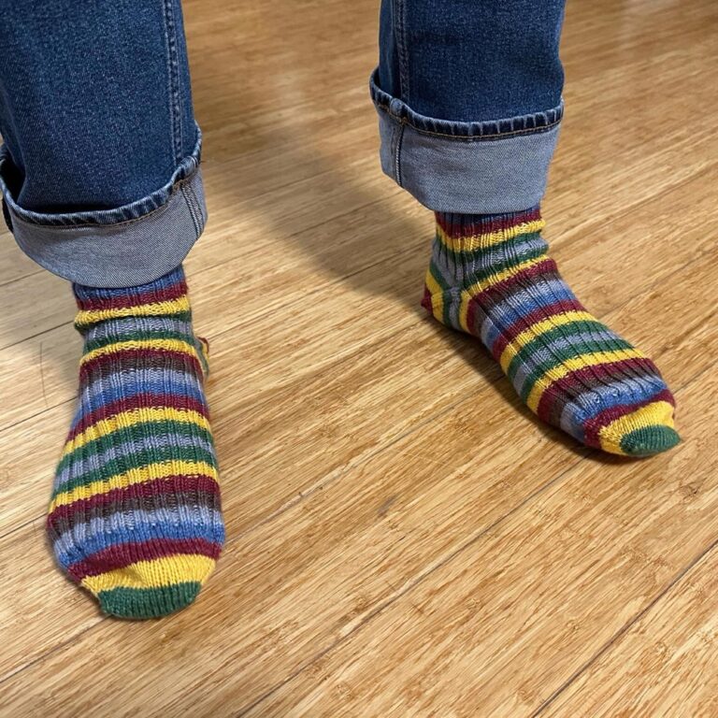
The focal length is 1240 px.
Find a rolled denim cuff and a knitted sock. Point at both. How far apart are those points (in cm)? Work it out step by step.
Rolled denim cuff: at (466, 156), depth ≈ 91.9 cm
Knitted sock: at (137, 454), depth ≈ 85.7 cm
Gap in the image plane ≈ 31.9 cm
Depth gap = 91.9 - 85.7 = 6.2 cm
Total distance = √(gap in the image plane² + depth gap²) = √(31.9² + 6.2²) = 32.5 cm
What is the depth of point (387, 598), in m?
0.819
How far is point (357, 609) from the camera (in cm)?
81.3
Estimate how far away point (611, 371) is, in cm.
91.8
